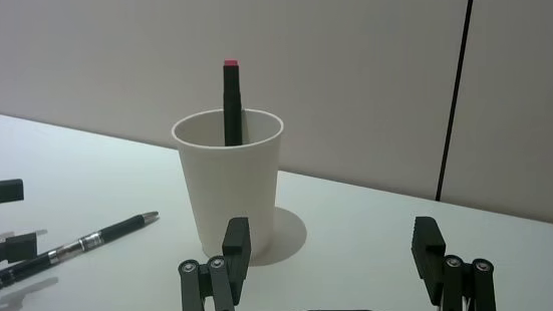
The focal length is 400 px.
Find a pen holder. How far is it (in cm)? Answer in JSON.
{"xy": [230, 181], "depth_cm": 28.9}
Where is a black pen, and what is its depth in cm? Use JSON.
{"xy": [49, 259], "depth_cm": 32.4}
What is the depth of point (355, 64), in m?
0.412
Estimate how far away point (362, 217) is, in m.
0.399
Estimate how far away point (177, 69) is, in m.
0.499
